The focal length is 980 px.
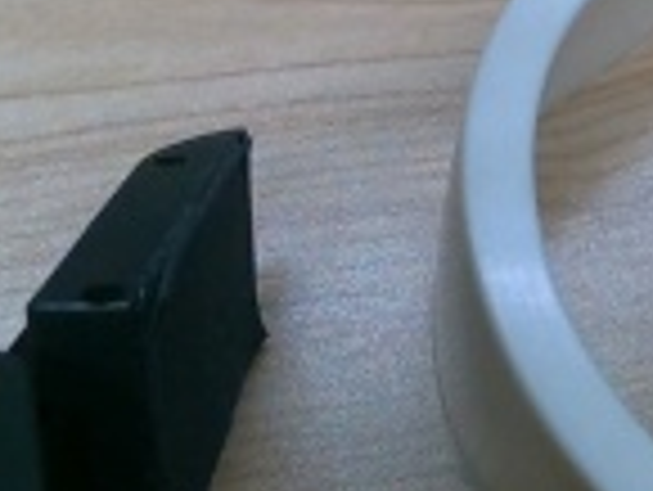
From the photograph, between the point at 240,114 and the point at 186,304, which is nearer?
the point at 186,304

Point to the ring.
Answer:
(538, 358)

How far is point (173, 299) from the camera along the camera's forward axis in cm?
7.3

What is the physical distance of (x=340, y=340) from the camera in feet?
0.357

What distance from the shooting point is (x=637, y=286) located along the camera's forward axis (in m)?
0.109

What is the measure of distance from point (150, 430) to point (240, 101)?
61mm

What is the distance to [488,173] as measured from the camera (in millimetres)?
85

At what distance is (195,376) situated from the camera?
7.8cm

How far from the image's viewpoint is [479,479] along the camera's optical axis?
0.100 m

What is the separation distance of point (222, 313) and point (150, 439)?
0.055 ft

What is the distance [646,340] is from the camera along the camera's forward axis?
106 mm

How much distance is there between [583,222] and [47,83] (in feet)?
0.227

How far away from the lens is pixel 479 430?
93 mm

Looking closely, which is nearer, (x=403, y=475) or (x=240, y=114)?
(x=403, y=475)

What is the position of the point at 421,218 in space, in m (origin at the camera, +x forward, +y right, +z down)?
(0.114, 0.011, -0.003)

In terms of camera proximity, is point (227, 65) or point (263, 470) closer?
point (263, 470)

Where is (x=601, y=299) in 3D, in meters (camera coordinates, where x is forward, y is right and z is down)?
(0.109, 0.031, 0.006)
